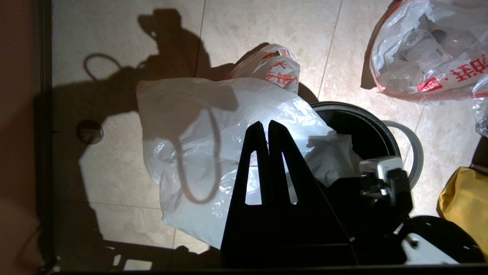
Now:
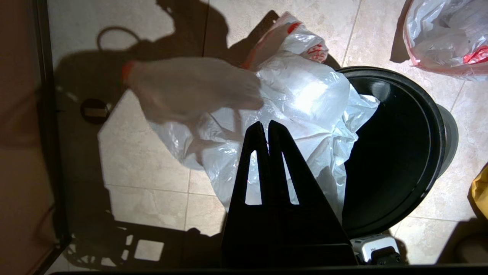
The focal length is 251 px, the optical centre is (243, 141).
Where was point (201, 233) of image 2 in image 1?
[189, 250]
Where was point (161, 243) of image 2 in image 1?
[149, 263]
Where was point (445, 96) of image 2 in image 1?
[409, 119]
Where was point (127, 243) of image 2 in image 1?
[114, 264]
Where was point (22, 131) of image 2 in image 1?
[18, 150]
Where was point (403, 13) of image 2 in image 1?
[369, 48]
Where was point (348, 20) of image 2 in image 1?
[323, 53]
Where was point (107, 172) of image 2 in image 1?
[98, 190]
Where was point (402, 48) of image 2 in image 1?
[370, 77]
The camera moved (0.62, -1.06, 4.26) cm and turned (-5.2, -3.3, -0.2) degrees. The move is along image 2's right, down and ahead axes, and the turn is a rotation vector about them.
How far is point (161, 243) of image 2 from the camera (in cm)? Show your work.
Same point in image 1: (149, 263)
Lens distortion: small
Corrected for the turn = (149, 263) rotated by (5.2, 3.3, 0.2) degrees = (168, 234)
Disparity in y = 234 − 243 = -9 px, too small to triangulate
Depth ≈ 67.1 cm
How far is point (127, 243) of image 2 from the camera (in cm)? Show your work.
Same point in image 1: (114, 264)
Lens distortion: small
Corrected for the turn = (114, 264) rotated by (5.2, 3.3, 0.2) degrees = (136, 234)
Disparity in x = 136 − 127 = 9 px, too small to triangulate
Depth ≈ 66.5 cm
